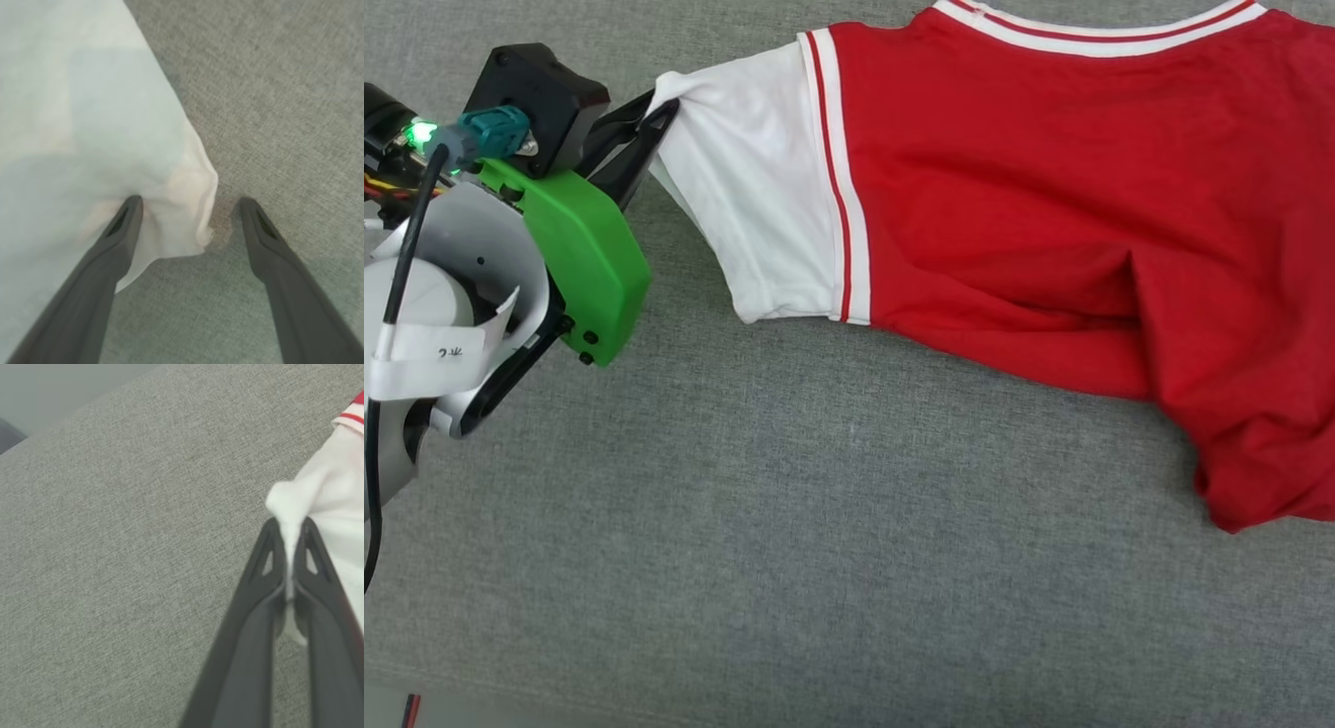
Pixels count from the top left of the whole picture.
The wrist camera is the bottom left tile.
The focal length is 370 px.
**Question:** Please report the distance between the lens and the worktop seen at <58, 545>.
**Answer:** About 23.1 cm.

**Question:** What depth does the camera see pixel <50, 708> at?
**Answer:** About 19.9 cm.

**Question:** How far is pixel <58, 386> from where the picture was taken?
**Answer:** About 50.9 cm.

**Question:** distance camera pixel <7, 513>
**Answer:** About 26.5 cm.

